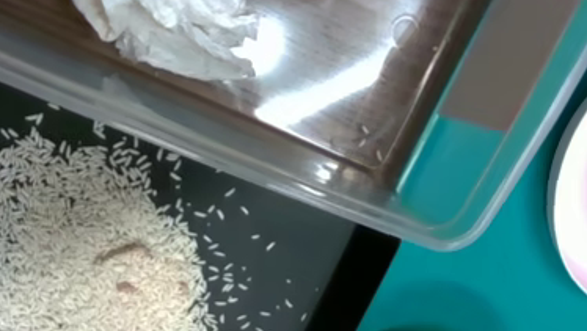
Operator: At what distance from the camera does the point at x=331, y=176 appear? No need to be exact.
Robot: 289 mm
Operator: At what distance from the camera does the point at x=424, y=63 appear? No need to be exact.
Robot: 297 mm
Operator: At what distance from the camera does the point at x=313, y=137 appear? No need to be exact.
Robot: 294 mm
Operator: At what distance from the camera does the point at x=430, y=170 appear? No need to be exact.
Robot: 271 mm
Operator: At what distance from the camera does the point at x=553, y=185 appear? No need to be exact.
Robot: 312 mm
